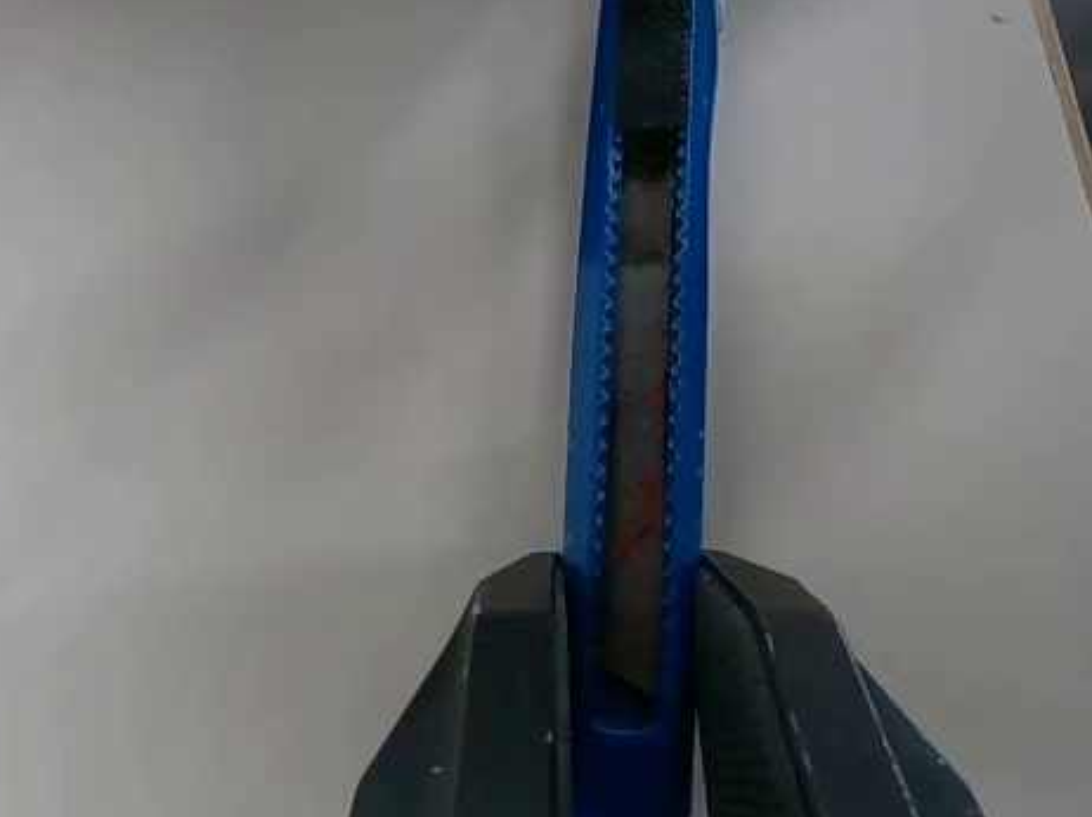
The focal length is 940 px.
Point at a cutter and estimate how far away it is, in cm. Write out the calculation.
Position in the image: (634, 423)
Edges: (569, 400), (706, 406)
Size in pixels = √((706 − 569)² + (406 − 400)²) = 137 px
True size ≈ 1.5 cm
Distance = focal length × true size / size in pixels = 940 × 1.5 / 137 = 10.3 cm
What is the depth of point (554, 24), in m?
0.122
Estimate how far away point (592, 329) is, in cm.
10.1
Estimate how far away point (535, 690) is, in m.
0.070
